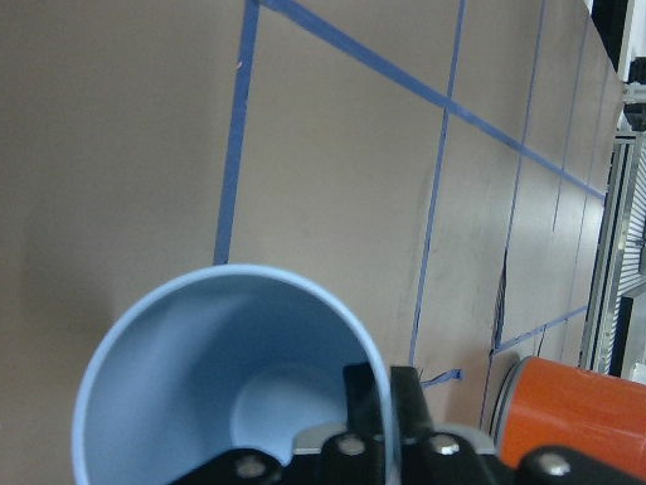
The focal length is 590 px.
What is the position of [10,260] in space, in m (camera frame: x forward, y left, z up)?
(0.198, 0.103, -0.006)

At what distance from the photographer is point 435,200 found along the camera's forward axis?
48.0cm

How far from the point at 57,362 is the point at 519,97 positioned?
54.6 centimetres

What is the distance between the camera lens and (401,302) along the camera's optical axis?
45.7 centimetres

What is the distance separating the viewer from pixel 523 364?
30.01 inches

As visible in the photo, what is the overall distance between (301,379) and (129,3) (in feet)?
0.494

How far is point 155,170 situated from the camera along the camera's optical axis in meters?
0.242

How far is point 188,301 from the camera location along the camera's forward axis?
16.4 centimetres

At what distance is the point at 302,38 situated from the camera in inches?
12.08

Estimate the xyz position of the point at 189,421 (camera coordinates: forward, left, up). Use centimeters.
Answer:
(18.6, 4.2, -5.6)

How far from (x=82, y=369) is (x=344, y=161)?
0.194 m

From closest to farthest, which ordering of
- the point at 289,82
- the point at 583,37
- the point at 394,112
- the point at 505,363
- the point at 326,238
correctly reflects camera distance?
1. the point at 289,82
2. the point at 326,238
3. the point at 394,112
4. the point at 505,363
5. the point at 583,37

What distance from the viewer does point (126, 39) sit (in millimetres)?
221

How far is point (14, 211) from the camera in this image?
0.644 ft

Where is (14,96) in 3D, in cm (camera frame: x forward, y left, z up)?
(19.1, 9.8, 4.6)

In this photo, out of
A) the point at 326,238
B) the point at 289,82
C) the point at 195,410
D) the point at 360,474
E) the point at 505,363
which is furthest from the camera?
the point at 505,363

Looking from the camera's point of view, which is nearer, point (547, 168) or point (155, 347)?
point (155, 347)

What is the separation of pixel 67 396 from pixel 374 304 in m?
0.238

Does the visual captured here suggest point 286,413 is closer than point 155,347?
No

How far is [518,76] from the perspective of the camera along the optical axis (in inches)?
24.15

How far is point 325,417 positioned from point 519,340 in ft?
2.116

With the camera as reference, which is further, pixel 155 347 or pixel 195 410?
pixel 195 410
